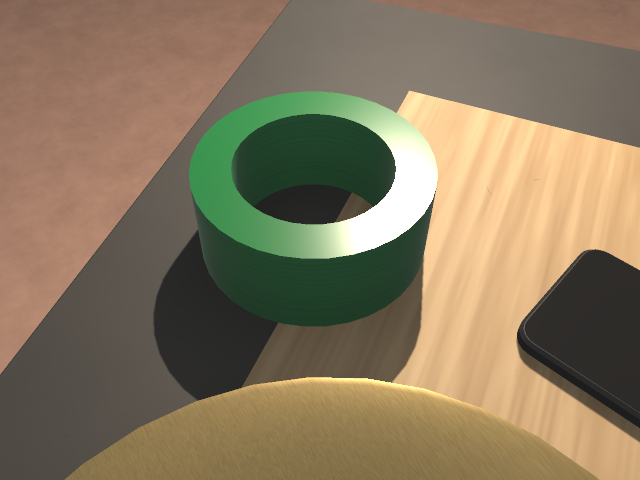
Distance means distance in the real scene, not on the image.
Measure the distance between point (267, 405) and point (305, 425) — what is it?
17mm

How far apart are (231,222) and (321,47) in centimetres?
22.2

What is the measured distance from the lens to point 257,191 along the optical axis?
1.156ft

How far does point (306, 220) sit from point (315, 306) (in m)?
0.070

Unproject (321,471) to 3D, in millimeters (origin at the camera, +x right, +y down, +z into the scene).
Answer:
(1, 87, 250)

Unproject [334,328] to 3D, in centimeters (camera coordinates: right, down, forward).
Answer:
(0.7, 4.0, 30.5)

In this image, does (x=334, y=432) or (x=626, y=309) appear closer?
(x=334, y=432)

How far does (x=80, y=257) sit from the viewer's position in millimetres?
1236

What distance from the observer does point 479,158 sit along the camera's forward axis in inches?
15.13

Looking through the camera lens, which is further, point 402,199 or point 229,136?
point 229,136

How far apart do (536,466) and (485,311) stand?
0.082m

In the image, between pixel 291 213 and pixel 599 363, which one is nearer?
pixel 599 363

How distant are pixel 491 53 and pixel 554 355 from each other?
0.814ft

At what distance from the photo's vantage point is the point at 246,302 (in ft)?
1.004

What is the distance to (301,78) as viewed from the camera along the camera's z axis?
43.7 cm

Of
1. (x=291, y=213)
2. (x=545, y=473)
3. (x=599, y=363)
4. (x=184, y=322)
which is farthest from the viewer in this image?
(x=291, y=213)

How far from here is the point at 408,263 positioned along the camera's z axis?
0.994 ft

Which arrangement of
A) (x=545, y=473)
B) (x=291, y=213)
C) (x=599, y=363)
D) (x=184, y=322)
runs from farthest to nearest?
(x=291, y=213)
(x=184, y=322)
(x=599, y=363)
(x=545, y=473)

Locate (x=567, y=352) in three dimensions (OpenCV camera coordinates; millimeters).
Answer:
(107, 49, 287)

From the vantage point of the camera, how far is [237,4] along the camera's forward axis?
1.860 metres

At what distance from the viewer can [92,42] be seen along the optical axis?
172.4 centimetres

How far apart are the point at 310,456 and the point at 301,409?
18 mm

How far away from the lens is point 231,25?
1.786 m
